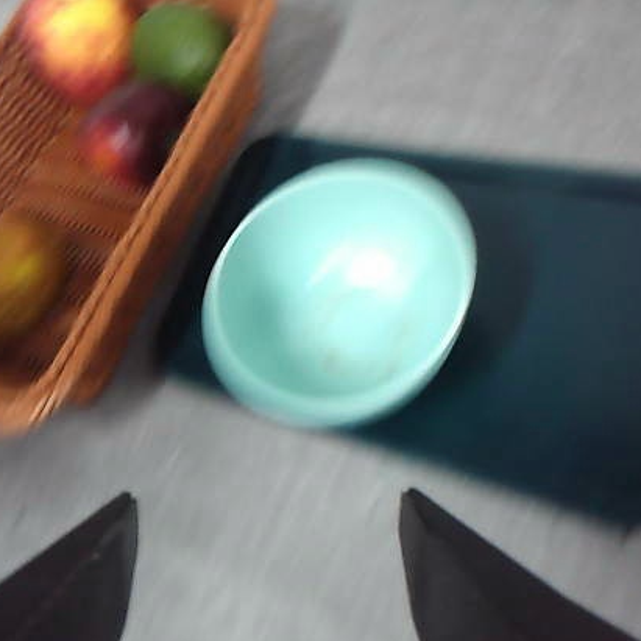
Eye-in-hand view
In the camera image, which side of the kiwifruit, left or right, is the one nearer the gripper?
right

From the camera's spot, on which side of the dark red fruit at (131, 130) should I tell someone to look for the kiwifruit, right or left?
left

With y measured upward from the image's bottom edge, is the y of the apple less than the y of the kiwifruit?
no

